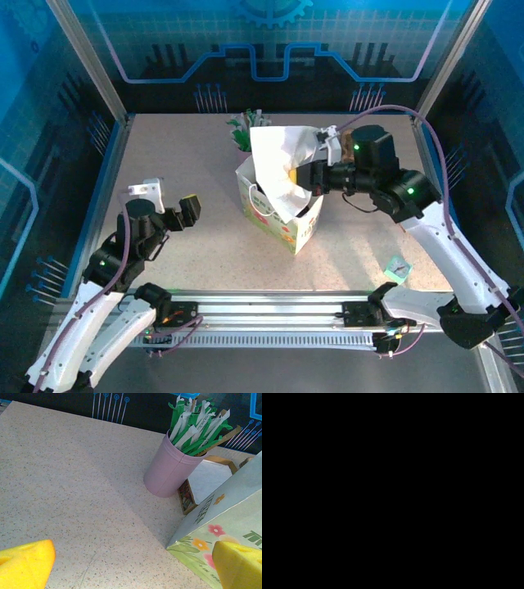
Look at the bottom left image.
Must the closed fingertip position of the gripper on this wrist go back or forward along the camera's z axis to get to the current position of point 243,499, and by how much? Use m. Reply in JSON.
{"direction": "forward", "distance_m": 0.095}

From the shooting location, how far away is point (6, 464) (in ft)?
1.242

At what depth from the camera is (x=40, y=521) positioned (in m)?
0.324

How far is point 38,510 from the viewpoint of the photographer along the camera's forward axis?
1.103 ft

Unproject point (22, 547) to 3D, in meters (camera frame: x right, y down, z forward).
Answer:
(-0.056, 0.029, 0.081)

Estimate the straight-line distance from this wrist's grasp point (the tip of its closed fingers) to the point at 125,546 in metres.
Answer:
0.262

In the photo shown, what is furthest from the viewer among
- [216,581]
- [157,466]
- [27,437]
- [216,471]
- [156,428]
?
[156,428]

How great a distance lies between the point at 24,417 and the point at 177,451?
18.81 inches

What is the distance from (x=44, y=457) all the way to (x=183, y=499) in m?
0.393

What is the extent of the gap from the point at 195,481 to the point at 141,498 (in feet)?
0.594

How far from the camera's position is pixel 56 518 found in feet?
1.103

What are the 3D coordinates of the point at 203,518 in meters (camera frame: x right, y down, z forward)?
(0.122, 0.048, 0.268)

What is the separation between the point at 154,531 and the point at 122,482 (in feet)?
0.520

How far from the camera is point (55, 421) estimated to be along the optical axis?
51.5 cm

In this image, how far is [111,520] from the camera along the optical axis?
1.204 feet

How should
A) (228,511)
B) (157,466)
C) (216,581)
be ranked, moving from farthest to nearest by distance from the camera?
(157,466) > (216,581) > (228,511)

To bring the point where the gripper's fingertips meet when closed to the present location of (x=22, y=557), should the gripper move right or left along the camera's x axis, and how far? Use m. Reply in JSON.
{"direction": "left", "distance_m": 0.049}

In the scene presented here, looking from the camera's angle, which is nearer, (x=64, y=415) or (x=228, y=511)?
(x=228, y=511)

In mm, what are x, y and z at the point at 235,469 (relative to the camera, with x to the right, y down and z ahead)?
(360, -72, 545)

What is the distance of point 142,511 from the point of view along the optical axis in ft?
1.324

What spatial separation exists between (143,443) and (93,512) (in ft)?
1.090

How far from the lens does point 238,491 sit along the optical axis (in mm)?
214

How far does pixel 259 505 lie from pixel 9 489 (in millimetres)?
445

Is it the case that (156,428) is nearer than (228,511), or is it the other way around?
(228,511)

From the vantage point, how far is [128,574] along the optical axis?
0.309m

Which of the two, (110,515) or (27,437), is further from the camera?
(27,437)

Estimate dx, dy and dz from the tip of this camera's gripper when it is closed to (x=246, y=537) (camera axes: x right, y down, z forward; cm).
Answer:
(15.1, 2.7, 11.6)
